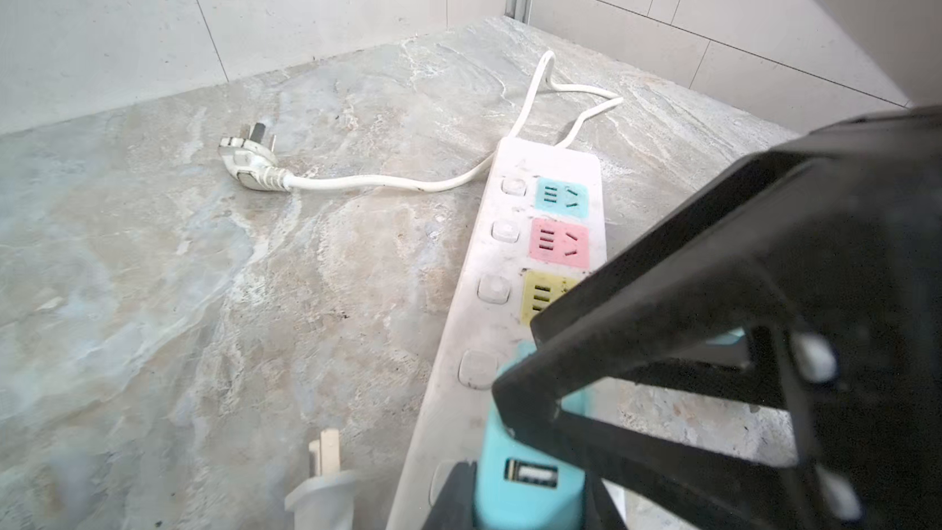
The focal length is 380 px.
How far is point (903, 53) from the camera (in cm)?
42.6
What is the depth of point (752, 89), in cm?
51.9
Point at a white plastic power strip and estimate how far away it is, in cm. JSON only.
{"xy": [485, 332], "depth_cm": 16.7}
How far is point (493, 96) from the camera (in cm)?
39.7
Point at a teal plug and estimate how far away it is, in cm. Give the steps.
Position in the image: (529, 489)
Edge pixels: (475, 481), (581, 504)
Size in the image = √((581 − 475)² + (504 − 481)²) = 108 px
True size ≈ 2.4 cm
Distance from the camera = focal length × true size / size in the image = 380 × 2.4 / 108 = 8.4 cm
